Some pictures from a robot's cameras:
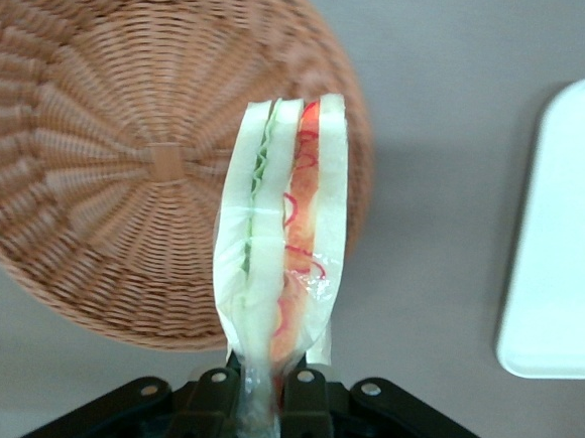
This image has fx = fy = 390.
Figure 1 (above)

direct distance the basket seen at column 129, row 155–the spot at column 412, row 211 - 23 centimeters
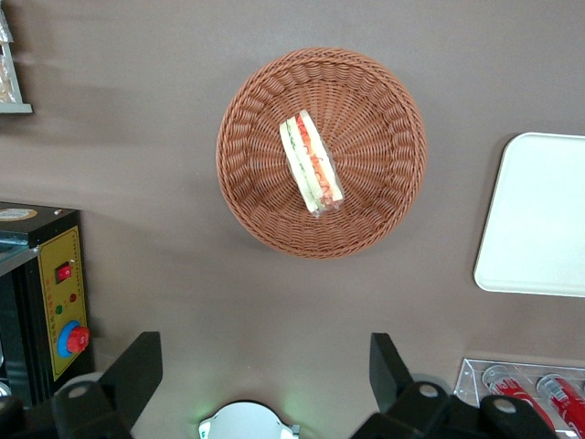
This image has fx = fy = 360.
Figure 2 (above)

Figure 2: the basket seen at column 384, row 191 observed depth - 55 centimeters
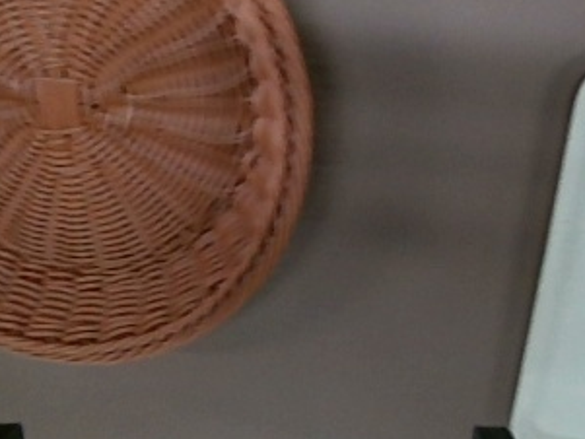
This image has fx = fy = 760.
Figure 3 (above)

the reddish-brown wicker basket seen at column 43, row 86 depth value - 43 centimeters
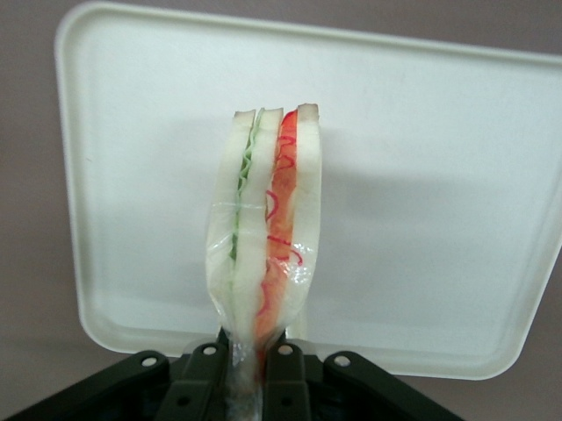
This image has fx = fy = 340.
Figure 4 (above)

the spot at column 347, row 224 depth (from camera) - 27 centimeters
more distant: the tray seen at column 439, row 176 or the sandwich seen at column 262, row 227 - The tray
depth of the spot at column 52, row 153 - 25 centimeters
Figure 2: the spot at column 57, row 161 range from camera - 56 centimeters
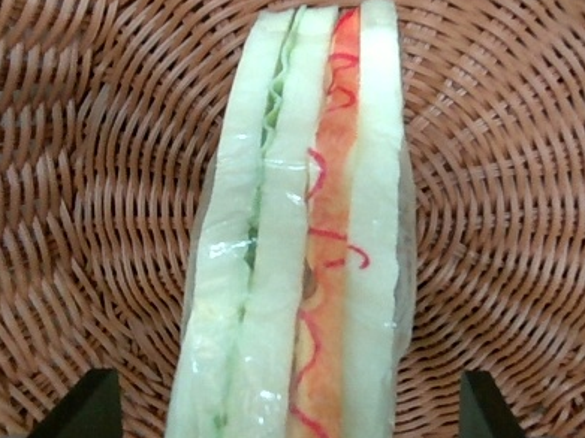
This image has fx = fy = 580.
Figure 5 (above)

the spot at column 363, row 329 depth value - 13 centimeters
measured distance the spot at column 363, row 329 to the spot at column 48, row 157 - 15 centimeters
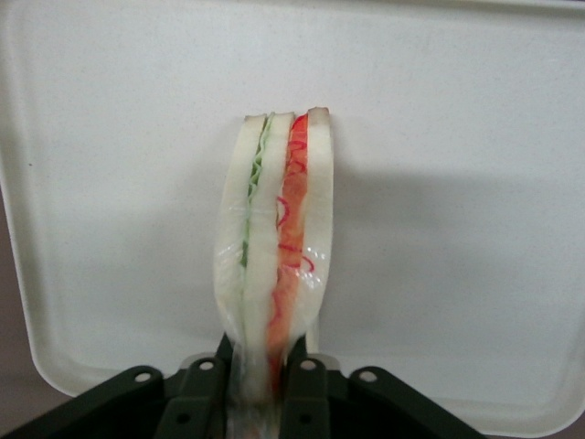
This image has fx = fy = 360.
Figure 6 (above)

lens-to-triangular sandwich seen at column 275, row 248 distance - 13 centimeters
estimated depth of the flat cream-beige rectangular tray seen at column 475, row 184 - 21 centimeters
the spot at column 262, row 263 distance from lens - 13 centimeters
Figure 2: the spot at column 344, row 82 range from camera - 50 centimeters
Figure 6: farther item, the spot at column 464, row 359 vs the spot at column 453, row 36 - The spot at column 464, row 359
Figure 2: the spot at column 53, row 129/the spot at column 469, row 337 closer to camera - The spot at column 53, row 129
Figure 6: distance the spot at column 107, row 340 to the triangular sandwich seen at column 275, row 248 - 18 centimeters
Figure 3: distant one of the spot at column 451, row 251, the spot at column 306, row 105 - The spot at column 451, row 251
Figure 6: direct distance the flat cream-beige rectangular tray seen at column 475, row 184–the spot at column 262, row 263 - 14 centimeters
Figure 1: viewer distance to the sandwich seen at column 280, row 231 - 13 centimeters
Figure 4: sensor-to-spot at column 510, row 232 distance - 27 centimeters
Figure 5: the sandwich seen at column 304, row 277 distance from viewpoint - 14 centimeters
